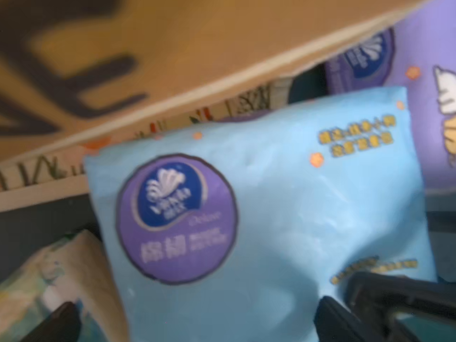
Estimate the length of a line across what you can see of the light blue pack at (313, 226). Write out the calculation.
True span: about 13.0 cm
Endpoints: (112, 270), (423, 203)
Apparent span = sqrt((423 - 112)^2 + (270 - 203)^2) = 318 px
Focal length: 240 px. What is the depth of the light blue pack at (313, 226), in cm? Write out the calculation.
Distance = focal length * true span / apparent span = 240 * 13.0 / 318 = 9.8 cm
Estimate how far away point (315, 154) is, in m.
0.094
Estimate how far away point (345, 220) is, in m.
0.096
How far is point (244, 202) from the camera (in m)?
0.092
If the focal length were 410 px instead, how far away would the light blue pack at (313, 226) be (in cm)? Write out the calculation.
Distance = focal length * true span / apparent span = 410 * 13.0 / 318 = 16.8 cm
